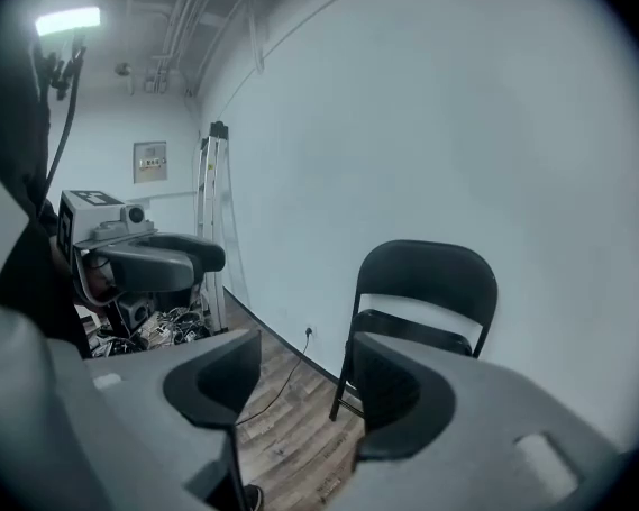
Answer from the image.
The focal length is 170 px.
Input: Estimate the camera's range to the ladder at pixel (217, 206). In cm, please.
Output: 137.5 cm
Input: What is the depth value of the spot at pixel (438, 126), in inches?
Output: 14.6 in
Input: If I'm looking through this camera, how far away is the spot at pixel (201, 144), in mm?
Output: 1369 mm
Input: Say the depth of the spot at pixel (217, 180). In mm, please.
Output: 1328 mm
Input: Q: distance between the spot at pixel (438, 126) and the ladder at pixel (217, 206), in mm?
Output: 1648 mm
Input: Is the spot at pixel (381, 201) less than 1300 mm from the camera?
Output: yes
